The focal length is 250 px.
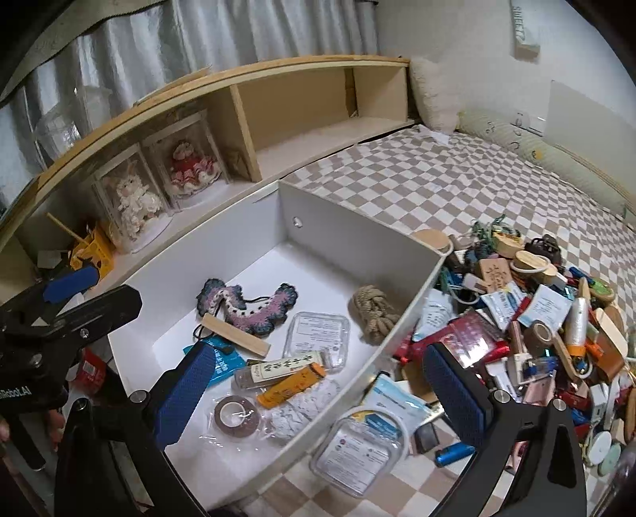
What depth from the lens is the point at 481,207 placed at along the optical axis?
472 mm

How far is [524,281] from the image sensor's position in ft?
1.03

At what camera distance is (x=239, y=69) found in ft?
1.14

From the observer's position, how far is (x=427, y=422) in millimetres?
209

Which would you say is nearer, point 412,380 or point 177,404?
point 177,404

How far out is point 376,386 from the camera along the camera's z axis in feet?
0.75

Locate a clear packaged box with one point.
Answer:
(357, 453)

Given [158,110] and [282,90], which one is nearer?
[158,110]

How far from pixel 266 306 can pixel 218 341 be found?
81 millimetres

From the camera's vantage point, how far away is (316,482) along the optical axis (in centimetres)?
18.3

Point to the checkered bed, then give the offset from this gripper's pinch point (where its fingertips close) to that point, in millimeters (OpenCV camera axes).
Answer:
[457, 187], offset (346, -255, 396)

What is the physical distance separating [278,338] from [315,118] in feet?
2.84

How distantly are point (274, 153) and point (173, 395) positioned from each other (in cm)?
75.2

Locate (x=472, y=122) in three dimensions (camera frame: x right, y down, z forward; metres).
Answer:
(0.653, -0.650, 0.758)

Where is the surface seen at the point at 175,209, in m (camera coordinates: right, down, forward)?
(-0.354, -0.156, 0.512)

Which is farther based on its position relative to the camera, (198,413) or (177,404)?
(198,413)

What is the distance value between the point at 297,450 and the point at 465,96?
1354 mm

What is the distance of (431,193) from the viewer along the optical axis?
51.5 cm

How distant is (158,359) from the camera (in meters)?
0.29
